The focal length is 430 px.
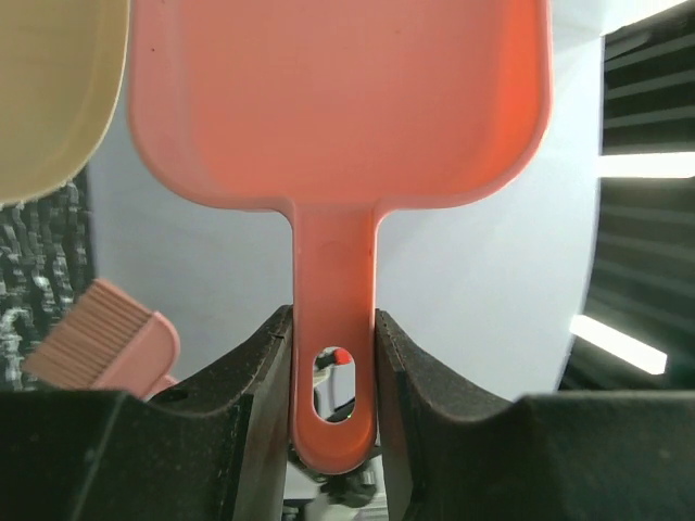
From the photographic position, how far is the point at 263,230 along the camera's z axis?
31.96 inches

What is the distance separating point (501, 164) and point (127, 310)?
0.40 m

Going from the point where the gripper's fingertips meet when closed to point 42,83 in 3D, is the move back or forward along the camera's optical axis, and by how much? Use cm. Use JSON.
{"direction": "forward", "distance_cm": 2.1}

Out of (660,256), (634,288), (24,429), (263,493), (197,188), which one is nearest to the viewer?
(24,429)

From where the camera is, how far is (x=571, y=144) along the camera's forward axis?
2.653ft

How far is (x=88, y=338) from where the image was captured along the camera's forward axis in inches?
16.44

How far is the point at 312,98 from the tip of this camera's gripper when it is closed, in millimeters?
78

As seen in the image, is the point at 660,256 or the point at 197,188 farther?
the point at 660,256

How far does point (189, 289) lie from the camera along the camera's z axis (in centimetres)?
80.7

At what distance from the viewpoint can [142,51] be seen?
14.3 centimetres

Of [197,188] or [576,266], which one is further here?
[576,266]

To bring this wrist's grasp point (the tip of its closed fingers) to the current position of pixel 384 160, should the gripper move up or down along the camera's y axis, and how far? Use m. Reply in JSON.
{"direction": "up", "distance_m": 0.054}

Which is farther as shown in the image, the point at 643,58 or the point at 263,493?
the point at 643,58

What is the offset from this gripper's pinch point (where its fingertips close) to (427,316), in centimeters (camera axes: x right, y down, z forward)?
(17.3, 8.4, 68.4)

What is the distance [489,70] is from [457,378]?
0.12m

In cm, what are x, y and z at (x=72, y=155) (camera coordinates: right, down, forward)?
(-9.9, -4.0, 15.5)

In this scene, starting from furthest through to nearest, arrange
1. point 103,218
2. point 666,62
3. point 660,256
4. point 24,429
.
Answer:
point 660,256
point 666,62
point 103,218
point 24,429

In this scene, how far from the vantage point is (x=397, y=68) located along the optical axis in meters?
0.15

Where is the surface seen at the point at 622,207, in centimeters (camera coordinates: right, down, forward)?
(173.2, -34.4, 257.2)

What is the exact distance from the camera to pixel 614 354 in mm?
2702

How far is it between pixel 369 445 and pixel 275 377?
0.171 feet

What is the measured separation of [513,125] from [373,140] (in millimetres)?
48

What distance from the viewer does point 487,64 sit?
0.15 m

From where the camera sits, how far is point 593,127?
0.81 metres

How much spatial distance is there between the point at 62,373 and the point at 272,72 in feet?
1.34

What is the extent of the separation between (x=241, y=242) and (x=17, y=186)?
679mm

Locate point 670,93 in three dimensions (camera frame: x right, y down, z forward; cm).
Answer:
(170.3, -87.5, 216.2)
